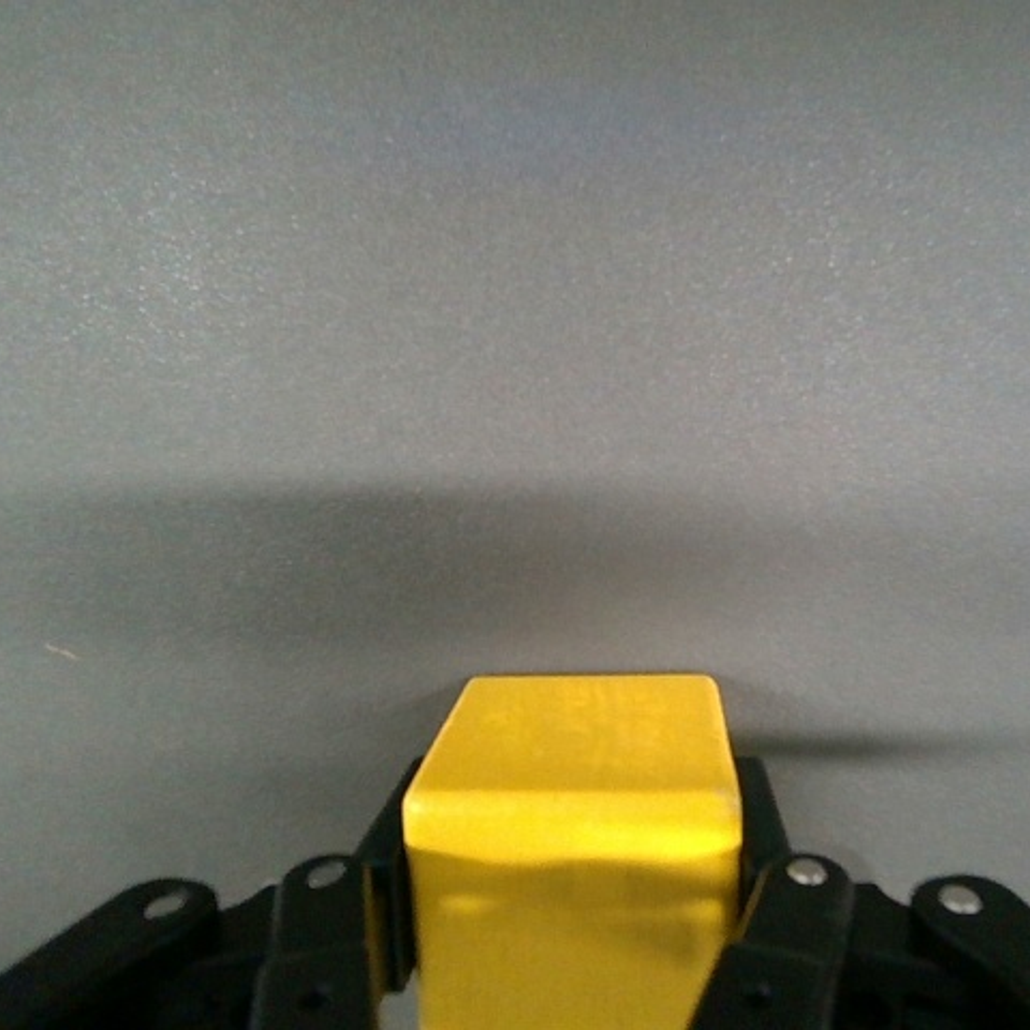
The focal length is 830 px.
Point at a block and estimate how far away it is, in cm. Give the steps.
Location: (571, 827)
Opposite edges: (406, 851), (741, 851)
Apparent size = 741 − 406 = 335 px
Actual size ≈ 4.6 cm
Distance = focal length × actual size ÷ apparent size = 830 × 4.6 ÷ 335 = 11.4 cm
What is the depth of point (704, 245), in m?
0.150
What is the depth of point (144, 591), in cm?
15.9
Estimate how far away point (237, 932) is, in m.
0.111
